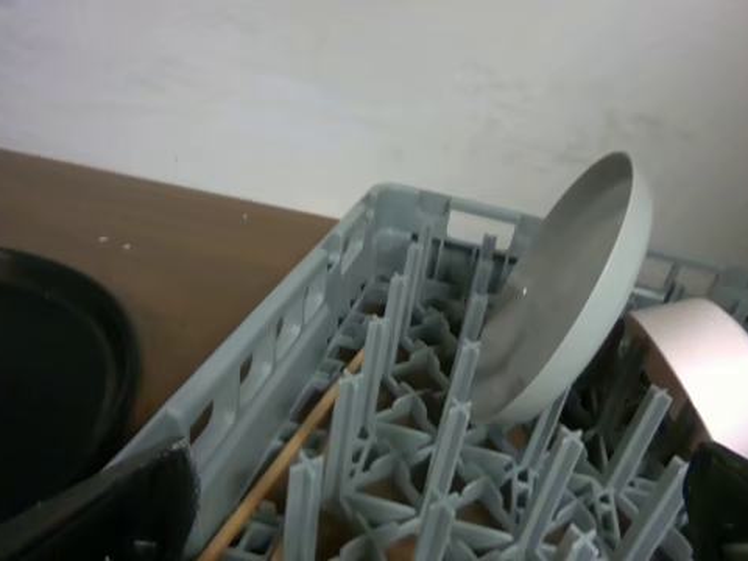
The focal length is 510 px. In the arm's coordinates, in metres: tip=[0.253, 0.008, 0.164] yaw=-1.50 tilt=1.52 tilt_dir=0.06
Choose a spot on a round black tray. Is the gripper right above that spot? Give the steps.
Round black tray: at (39, 345)
Where the gripper would land: below the image
Gap right in the image ≈ -0.246 m
Gap up in the image ≈ 0.216 m
Image right, in the arm's axes = (cos(yaw), sin(yaw)) = (cos(-1.50), sin(-1.50)) = (0.071, -0.997)
Image up, in the arm's axes = (-sin(yaw), cos(yaw)) = (0.997, 0.071)
Move = gap right × image right + gap up × image up = -0.246 × (0.071, -0.997) + 0.216 × (0.997, 0.071) = (0.198, 0.261) m
Goal = tip + move = (0.253, 0.008) + (0.198, 0.261) = (0.451, 0.269) m
Distance to move = √(0.198² + 0.261²) = 0.328 m
Lined up (within 0.02 m)? 0.328 ≥ 0.02, so no
